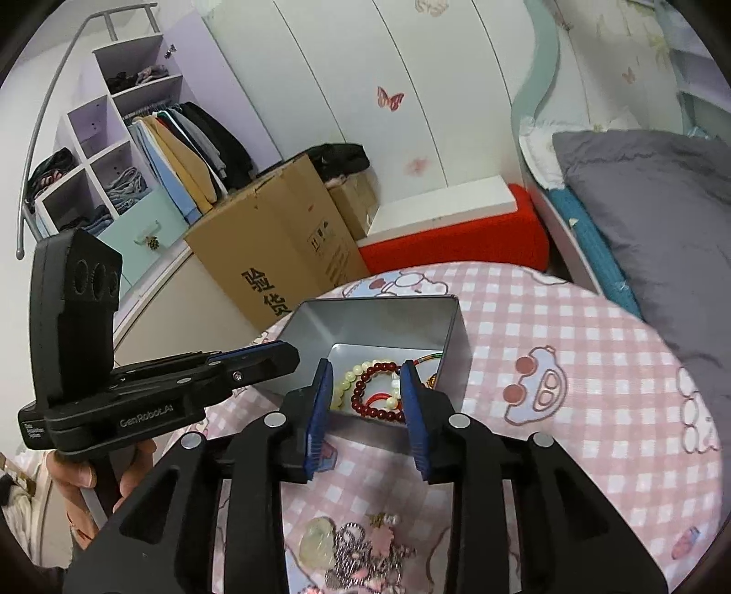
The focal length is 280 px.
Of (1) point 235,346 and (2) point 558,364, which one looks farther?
(1) point 235,346

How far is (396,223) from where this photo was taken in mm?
1151

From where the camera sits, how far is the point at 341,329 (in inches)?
10.32

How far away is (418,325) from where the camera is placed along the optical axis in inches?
8.44

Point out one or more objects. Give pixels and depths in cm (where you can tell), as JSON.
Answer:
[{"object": "dark red bead bracelet", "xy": [373, 402]}, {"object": "silver metal tin", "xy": [373, 314], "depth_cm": 22.7}, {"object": "pale green bead bracelet", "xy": [348, 381]}]

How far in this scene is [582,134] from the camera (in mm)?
673

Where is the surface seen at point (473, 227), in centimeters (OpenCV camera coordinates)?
(40.3, -25.9, 98.0)

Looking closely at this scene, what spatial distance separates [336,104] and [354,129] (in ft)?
0.50

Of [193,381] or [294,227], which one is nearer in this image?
[193,381]

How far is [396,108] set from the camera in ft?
3.38

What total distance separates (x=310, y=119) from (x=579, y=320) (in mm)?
1345

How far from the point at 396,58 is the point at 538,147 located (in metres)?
0.69

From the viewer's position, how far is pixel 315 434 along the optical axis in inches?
3.08

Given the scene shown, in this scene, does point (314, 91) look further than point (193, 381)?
Yes

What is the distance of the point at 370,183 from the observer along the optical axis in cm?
130.9

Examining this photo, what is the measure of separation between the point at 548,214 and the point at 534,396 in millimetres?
933

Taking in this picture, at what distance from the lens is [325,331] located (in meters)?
0.27

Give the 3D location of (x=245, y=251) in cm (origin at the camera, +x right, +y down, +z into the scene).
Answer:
(-37.3, -14.5, 82.4)
